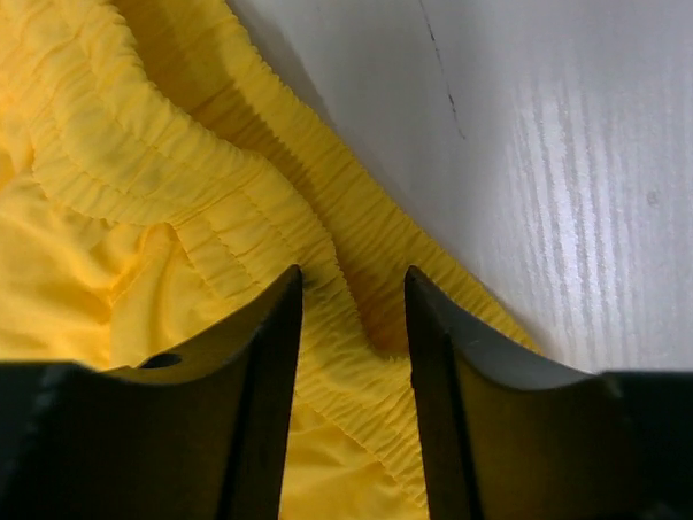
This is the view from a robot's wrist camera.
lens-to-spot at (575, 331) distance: 0.17 m
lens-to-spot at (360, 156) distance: 0.17 m
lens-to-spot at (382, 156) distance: 0.17 m
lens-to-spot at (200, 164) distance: 0.16 m
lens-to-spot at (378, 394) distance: 0.18 m
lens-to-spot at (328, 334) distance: 0.18 m
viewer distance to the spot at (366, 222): 0.18 m
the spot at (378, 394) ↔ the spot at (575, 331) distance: 0.08 m
